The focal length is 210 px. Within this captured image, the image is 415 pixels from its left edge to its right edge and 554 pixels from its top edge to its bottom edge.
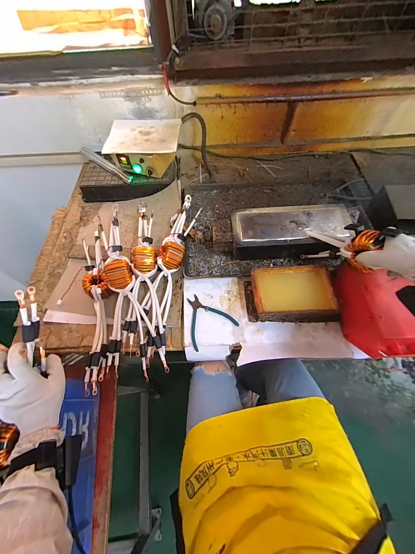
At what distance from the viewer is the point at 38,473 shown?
30.5 cm

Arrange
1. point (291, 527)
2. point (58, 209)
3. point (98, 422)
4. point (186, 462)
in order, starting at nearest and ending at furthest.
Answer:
point (291, 527) < point (186, 462) < point (98, 422) < point (58, 209)

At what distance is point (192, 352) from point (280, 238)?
0.39 meters

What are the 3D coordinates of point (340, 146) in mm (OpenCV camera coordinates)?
(583, -569, 937)

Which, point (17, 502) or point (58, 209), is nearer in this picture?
point (17, 502)

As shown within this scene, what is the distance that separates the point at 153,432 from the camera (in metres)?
1.06

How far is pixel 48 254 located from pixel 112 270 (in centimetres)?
32.3

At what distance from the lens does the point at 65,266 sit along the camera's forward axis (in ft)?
2.32

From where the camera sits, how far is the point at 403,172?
0.95 meters

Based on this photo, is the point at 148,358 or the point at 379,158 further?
the point at 379,158

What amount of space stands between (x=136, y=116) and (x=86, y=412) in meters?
0.99

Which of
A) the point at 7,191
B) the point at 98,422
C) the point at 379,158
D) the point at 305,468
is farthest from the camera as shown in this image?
the point at 7,191

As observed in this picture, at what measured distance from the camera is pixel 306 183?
0.83 meters

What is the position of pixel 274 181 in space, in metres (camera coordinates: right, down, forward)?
(0.257, -0.369, 0.826)

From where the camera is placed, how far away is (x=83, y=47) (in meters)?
0.72

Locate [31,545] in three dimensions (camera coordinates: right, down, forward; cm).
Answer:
(-20.0, 30.4, 24.3)

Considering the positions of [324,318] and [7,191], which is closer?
[324,318]

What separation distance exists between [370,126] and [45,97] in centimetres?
127.6

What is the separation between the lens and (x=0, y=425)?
0.37 meters

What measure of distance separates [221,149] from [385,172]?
2.311ft

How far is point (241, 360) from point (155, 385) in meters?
0.81

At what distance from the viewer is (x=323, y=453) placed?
0.44 metres

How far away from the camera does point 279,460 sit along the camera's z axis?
1.410ft
